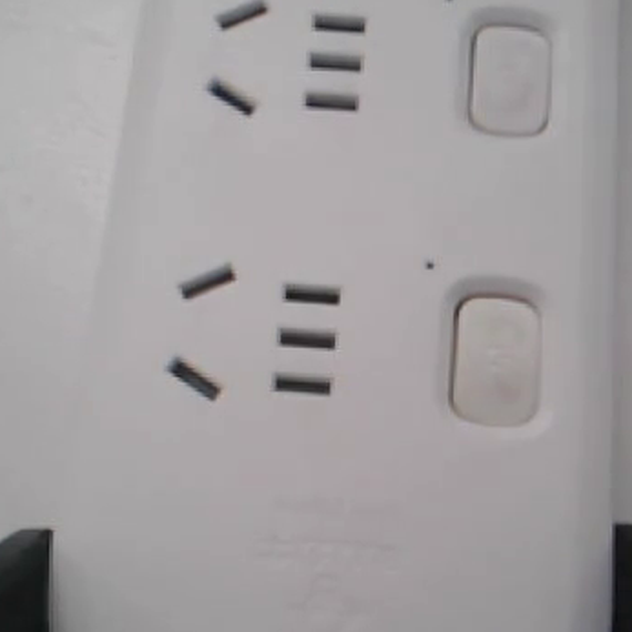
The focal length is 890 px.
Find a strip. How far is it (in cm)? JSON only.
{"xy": [345, 450], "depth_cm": 11.3}
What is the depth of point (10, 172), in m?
0.16
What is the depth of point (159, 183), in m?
0.12
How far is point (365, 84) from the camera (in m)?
0.13
